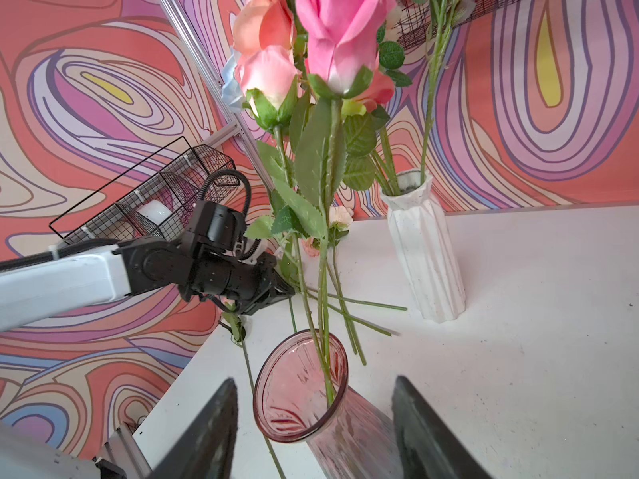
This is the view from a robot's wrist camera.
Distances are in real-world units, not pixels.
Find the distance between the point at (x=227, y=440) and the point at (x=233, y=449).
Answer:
9 millimetres.
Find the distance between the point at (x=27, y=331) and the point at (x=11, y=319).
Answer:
392 millimetres.
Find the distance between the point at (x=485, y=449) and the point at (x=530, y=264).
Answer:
292 millimetres.
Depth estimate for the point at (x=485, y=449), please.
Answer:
323 millimetres.
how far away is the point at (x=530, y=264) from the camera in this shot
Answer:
471 millimetres.
